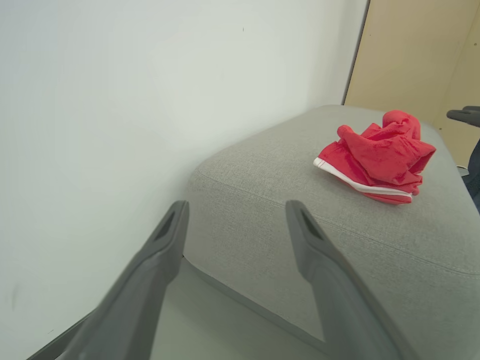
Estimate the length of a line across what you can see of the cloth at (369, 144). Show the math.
Real size ≈ 13.0 cm
Edge pixels: (340, 126), (419, 174)
Apparent size = √((419 − 340)² + (174 − 126)²) = 92 px
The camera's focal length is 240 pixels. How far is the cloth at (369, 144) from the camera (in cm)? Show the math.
Depth = focal length × real size / apparent size = 240 × 13.0 / 92 = 33.9 cm
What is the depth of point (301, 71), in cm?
96.7
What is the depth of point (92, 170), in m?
0.39
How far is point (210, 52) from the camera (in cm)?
51.9
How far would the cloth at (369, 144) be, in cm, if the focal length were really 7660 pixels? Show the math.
Depth = focal length × real size / apparent size = 7660 × 13.0 / 92 = 1082.4 cm
